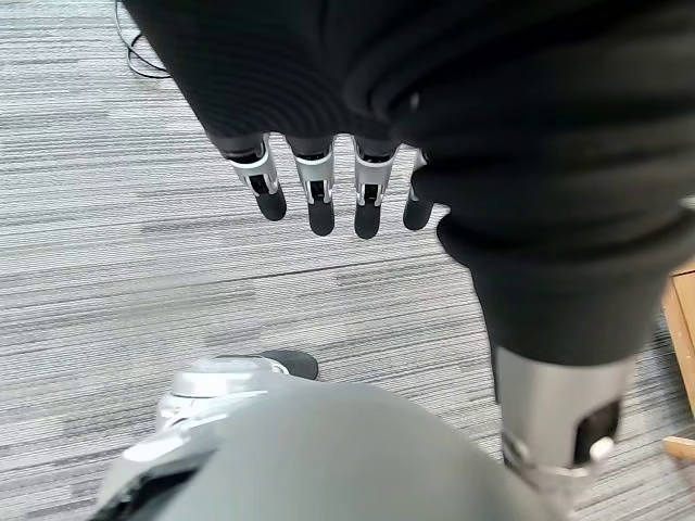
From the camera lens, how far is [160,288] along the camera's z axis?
0.507m

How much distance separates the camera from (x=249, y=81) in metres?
0.071

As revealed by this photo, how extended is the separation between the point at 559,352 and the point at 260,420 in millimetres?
139

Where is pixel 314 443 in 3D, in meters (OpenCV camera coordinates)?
(-0.016, 0.067, 0.140)

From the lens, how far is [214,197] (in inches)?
21.60

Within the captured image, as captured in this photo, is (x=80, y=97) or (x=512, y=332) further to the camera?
(x=80, y=97)

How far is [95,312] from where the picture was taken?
0.486 meters

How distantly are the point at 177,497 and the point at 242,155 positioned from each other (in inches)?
5.34

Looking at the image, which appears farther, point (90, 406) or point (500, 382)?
point (90, 406)

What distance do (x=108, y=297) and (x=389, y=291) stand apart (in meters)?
0.419

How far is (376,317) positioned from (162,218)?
0.369 m

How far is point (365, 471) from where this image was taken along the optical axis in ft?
0.405

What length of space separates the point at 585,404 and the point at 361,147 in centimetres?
11.2

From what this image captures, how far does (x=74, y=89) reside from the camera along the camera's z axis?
551mm

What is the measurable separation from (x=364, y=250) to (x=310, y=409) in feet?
1.392

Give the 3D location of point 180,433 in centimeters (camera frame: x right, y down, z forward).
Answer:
(-9.0, 8.0, 17.8)

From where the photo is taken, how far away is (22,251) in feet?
1.599

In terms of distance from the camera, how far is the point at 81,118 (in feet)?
1.783

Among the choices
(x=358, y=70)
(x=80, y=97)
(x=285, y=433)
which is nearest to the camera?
(x=358, y=70)

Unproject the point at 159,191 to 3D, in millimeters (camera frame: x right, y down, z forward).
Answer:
(-307, -140, 537)

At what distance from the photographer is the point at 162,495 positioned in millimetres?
137

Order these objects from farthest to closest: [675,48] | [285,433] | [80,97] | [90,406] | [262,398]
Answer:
[80,97] > [90,406] > [262,398] > [285,433] > [675,48]
